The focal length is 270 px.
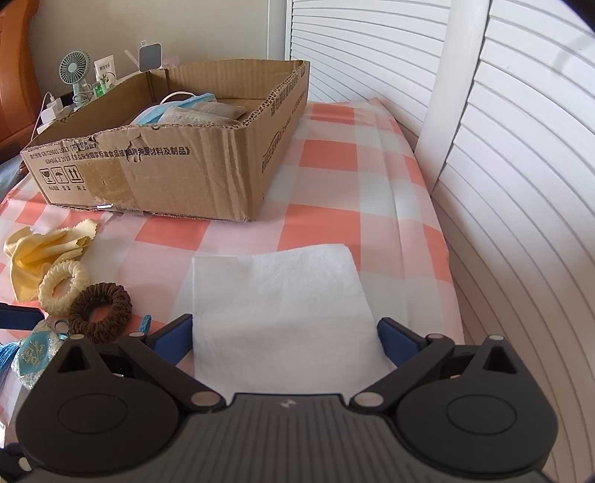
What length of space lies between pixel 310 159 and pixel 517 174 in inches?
7.79

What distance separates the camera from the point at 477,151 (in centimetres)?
21.0

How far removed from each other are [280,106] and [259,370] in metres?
0.191

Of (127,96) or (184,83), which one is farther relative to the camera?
(184,83)

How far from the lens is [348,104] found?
37.4cm

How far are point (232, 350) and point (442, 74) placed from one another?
314 mm

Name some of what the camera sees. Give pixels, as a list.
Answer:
- white slatted shutters [521, 149]
- small green desk fan [74, 73]

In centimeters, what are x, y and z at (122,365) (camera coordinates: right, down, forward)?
(-5.4, 3.7, 7.4)

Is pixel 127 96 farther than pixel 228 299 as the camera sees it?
Yes

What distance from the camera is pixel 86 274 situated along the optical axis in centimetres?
16.1

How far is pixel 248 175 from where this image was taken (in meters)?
0.164

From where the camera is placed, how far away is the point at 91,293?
0.480ft

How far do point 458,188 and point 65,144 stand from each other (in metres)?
0.373

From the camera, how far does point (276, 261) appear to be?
0.172 meters

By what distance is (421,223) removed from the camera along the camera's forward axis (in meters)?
0.205

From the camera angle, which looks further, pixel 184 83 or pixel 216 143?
pixel 184 83

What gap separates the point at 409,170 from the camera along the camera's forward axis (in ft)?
0.840

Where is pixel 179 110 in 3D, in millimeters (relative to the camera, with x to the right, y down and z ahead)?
(-110, -147, 239)
